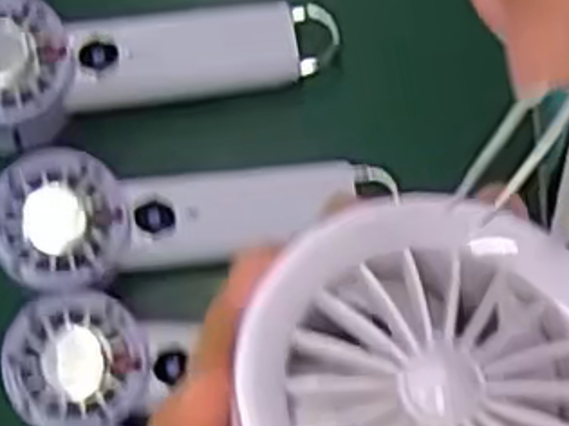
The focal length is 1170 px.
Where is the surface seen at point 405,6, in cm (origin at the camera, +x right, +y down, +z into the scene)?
(7.4, -12.7, 71.5)

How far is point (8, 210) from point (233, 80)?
13.1 cm

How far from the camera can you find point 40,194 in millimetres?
549

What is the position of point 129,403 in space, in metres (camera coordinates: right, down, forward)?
(-0.070, 0.086, 0.534)

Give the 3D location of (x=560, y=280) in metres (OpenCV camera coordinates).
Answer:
(0.045, 0.011, 0.189)

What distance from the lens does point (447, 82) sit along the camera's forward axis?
0.743m

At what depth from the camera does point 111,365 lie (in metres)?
0.539

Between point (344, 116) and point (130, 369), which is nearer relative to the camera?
point (130, 369)

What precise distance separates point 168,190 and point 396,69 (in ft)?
0.735

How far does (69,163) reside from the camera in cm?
55.3

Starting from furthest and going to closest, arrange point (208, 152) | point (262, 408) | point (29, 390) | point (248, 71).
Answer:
1. point (208, 152)
2. point (248, 71)
3. point (29, 390)
4. point (262, 408)

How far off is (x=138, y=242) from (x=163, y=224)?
0.015m

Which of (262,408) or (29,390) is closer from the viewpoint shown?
(262,408)

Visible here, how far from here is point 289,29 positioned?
607 millimetres

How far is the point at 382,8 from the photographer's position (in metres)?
0.716

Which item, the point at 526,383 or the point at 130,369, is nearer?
the point at 526,383

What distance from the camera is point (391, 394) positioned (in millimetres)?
179

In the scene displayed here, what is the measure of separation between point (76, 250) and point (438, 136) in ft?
0.971

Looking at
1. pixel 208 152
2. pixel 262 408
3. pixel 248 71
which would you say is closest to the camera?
pixel 262 408

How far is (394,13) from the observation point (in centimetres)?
71.8

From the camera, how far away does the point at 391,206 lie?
19.1cm

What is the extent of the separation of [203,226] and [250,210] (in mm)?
25

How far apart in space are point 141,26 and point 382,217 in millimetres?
421
